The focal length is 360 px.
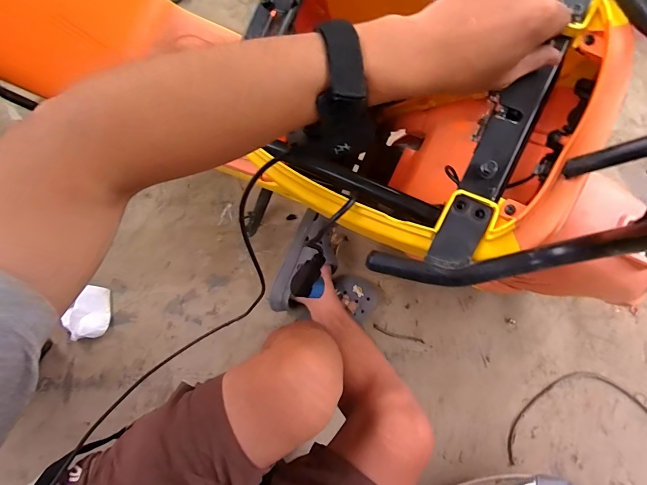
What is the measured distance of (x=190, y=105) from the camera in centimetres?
21.4

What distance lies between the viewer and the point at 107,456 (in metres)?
0.417

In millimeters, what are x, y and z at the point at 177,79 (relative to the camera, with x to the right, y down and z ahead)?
(-85, -95, 208)

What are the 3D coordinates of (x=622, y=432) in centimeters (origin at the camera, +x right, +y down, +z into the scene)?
(61.0, 38.7, 72.8)

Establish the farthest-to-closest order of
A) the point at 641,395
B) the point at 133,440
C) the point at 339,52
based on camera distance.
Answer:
the point at 641,395 > the point at 133,440 > the point at 339,52

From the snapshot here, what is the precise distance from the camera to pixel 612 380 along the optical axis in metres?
0.758

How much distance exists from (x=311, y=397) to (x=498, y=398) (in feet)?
1.894

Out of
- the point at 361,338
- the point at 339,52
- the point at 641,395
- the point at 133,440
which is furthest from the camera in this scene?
the point at 641,395

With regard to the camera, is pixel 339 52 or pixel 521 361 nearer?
pixel 339 52

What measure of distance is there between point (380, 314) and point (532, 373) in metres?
0.340

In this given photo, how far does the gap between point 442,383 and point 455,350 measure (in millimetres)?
77

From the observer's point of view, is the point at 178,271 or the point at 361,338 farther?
the point at 178,271

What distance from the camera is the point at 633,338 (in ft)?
2.563

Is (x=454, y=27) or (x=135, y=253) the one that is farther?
(x=135, y=253)

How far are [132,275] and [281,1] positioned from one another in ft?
2.290

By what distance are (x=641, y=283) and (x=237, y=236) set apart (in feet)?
2.522

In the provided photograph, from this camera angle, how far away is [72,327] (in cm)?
77.0

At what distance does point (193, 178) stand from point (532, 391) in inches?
36.45

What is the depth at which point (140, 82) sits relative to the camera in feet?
0.665

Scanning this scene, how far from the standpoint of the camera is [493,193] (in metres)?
0.310

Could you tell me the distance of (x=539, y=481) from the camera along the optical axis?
0.615 metres

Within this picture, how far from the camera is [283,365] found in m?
0.365

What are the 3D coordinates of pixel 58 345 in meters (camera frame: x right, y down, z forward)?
(-0.575, 0.223, 0.777)
